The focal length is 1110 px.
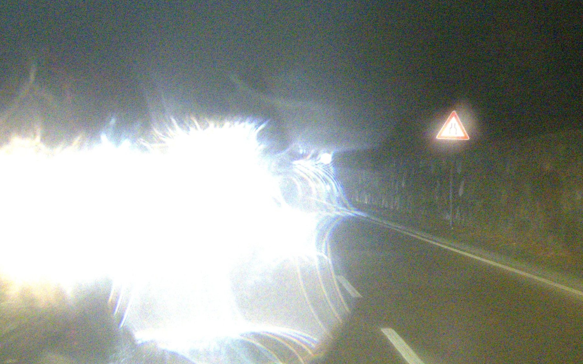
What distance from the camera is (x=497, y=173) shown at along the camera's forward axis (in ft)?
87.6

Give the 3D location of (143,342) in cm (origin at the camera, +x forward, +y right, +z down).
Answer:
(1018, -136, 146)

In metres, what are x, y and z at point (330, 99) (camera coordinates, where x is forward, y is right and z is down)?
(67.10, 2.37, -4.96)

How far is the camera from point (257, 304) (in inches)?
517

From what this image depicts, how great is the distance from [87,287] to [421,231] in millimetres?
16077

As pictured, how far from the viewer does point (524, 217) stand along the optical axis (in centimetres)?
2333

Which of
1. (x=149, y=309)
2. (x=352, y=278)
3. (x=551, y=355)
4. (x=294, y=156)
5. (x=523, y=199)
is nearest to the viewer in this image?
(x=551, y=355)

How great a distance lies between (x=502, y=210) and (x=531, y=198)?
212 inches

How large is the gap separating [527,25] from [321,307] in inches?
912

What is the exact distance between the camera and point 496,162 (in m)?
28.2

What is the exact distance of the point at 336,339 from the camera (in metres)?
10.7

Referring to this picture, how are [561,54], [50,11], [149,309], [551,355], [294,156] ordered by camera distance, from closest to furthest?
[551,355]
[50,11]
[149,309]
[561,54]
[294,156]

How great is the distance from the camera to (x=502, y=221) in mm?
25048

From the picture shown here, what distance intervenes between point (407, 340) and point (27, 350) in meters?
3.47

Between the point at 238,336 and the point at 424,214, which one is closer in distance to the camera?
the point at 238,336

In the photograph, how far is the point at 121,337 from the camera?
10394 mm

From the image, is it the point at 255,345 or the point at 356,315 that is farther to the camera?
the point at 356,315

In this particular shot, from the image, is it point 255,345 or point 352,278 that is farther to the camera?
point 352,278

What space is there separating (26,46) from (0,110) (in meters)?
0.64

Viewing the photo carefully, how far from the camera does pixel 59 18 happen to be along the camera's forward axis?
1047cm

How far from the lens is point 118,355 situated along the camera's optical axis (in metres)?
9.68

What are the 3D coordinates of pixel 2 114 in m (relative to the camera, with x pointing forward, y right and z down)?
(10.46, -2.71, -0.63)

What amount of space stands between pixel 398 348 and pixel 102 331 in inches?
114
